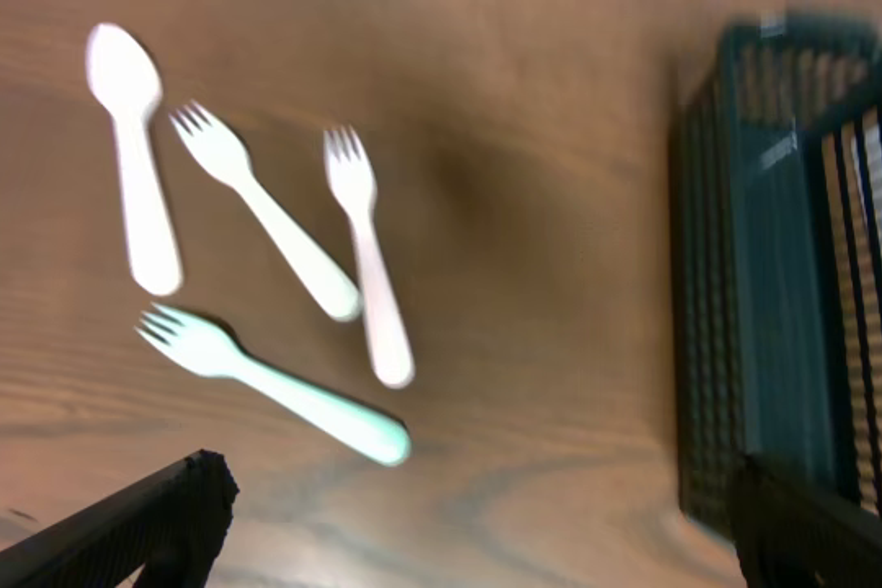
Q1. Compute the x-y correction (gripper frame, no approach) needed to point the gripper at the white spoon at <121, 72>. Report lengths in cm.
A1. 21 cm to the left and 5 cm up

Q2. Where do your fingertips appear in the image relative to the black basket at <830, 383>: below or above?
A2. Below

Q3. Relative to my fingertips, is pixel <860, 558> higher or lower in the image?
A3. Lower

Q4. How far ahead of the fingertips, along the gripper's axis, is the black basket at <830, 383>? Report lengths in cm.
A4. 20 cm

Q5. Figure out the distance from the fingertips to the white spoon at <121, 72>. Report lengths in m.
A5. 0.34 m

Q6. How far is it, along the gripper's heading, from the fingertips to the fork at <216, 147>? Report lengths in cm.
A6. 24 cm

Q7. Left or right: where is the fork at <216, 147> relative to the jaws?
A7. Left

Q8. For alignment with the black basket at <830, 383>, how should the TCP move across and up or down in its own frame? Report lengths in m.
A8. 0.22 m to the right and 0.12 m down

